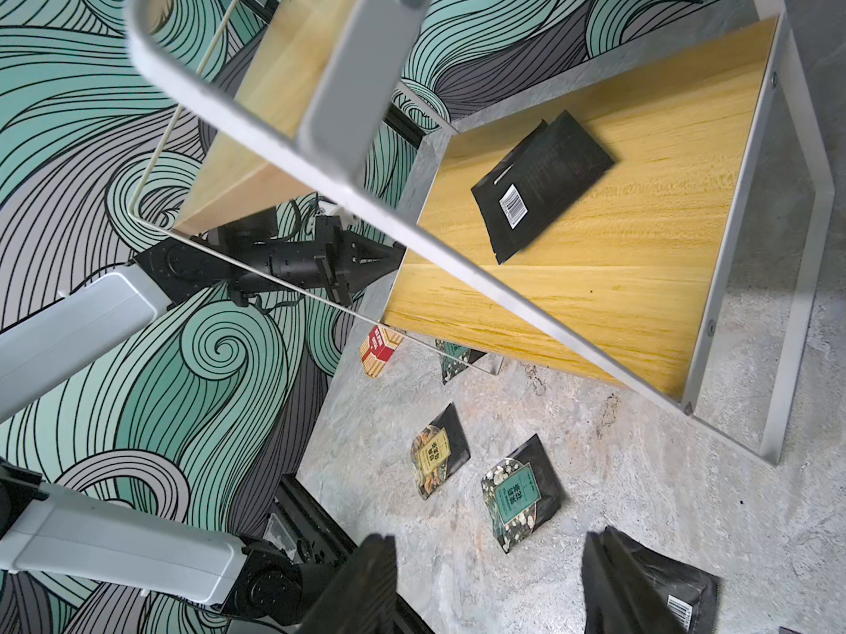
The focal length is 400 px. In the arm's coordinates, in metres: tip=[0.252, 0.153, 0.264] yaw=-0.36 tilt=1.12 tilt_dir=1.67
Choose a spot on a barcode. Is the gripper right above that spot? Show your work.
Barcode: at (512, 203)
Spot straight below the gripper: (747, 549)
Offset right in the image ~ -0.058 m
Offset up in the image ~ 0.203 m
Image right, in the arm's axes = (cos(yaw), sin(yaw)) = (cos(-0.36), sin(-0.36)) = (0.936, -0.352)
Image up, in the arm's axes = (-sin(yaw), cos(yaw)) = (0.352, 0.936)
Move = offset right * image right + offset up * image up = -0.058 * (0.936, -0.352) + 0.203 * (0.352, 0.936) = (0.017, 0.210) m
Target = tip + move = (0.252, 0.153) + (0.017, 0.210) = (0.269, 0.363) m
Distance to move = sqrt(0.017**2 + 0.210**2) = 0.211 m
Lined up (within 0.02 m)? 0.211 >= 0.02, so no
